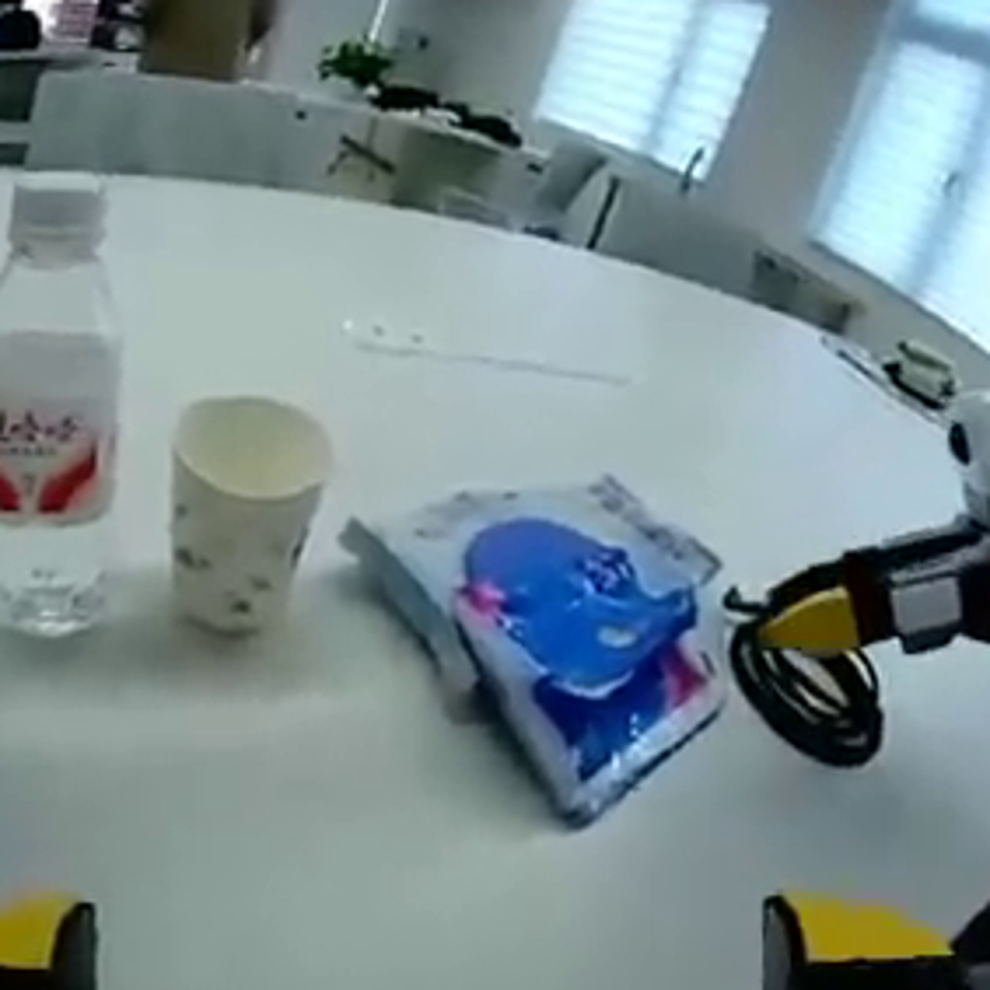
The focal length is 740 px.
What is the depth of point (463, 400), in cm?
54.9
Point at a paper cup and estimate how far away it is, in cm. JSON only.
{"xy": [246, 508], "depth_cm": 25.0}
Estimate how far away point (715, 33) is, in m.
2.790
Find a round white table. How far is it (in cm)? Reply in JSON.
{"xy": [337, 911], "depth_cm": 22.3}
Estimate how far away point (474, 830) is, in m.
0.263
